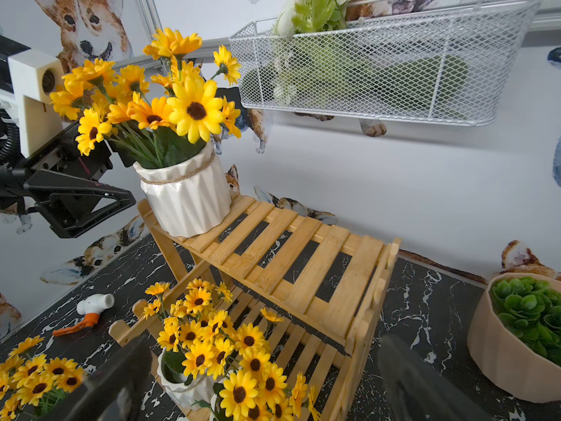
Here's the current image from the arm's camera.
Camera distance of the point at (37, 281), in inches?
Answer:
22.2
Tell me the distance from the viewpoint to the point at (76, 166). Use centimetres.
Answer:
24.9
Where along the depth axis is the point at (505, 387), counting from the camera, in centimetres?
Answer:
35.5
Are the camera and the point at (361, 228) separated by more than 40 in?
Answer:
Nope
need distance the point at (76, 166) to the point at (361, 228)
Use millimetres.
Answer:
592
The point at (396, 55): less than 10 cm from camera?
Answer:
Nope
